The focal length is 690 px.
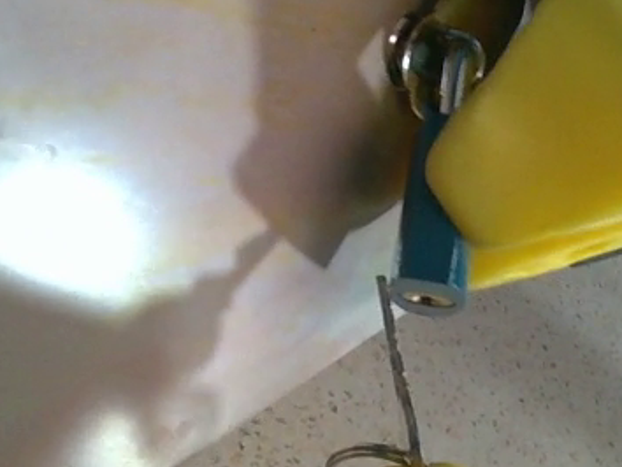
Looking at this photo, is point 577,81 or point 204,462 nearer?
point 577,81

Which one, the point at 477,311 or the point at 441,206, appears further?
the point at 477,311

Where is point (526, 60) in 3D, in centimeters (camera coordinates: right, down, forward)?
(2.8, -2.3, 8.7)

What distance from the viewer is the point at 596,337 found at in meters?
0.375

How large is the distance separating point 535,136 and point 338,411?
183 millimetres

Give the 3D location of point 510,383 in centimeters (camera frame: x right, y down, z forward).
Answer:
(9.3, 7.0, 31.0)

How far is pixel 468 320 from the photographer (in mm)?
325

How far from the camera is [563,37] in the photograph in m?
0.083

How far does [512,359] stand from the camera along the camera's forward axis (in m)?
0.322

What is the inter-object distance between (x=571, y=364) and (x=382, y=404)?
0.452ft

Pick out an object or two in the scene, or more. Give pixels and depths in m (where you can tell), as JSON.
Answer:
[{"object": "box wall", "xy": [60, 46]}, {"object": "speckled tabletop", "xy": [587, 397], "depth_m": 0.334}, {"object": "small wire ring", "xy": [364, 452]}]

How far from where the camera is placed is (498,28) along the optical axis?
0.107 meters

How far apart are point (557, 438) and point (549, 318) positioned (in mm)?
78

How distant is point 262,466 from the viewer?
22.2 centimetres

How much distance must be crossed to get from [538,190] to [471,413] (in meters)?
0.217

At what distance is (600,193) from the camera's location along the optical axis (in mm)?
84

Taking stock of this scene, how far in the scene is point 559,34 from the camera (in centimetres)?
8.3
